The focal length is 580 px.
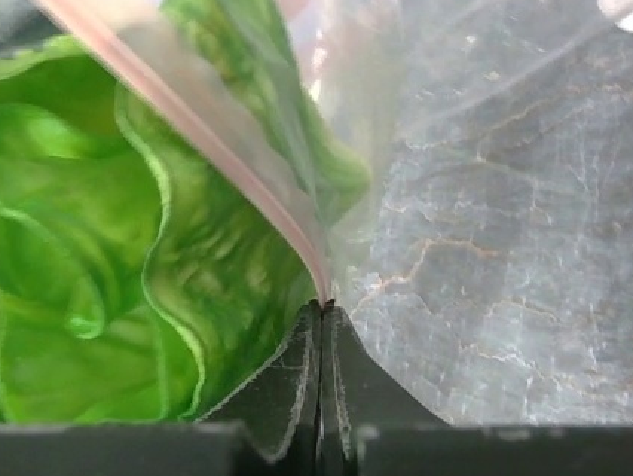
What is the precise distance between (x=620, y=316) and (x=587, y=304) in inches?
0.82

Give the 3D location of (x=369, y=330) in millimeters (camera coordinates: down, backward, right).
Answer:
(79, -496, 45)

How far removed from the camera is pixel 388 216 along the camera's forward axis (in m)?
0.511

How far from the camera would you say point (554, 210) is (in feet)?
1.138

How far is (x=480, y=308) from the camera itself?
0.384m

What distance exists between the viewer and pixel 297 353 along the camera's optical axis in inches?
4.26

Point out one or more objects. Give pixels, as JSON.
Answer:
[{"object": "zipper", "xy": [155, 73]}, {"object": "lettuce", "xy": [52, 237]}]

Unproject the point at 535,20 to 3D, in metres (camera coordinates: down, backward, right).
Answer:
(-0.145, -0.380, 0.146)

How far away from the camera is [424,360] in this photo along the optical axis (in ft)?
1.388

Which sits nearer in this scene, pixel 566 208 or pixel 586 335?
pixel 586 335

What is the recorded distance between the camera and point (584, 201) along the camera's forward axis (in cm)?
32.9

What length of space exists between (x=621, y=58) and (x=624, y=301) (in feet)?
0.463

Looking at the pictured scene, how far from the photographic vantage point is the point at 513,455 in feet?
0.108

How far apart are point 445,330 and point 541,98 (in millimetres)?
171

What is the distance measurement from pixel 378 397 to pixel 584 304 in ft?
0.871

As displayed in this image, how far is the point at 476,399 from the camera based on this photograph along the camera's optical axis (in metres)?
0.368

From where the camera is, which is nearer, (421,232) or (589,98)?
(589,98)

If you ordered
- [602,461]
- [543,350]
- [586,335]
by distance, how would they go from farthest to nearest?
[543,350], [586,335], [602,461]
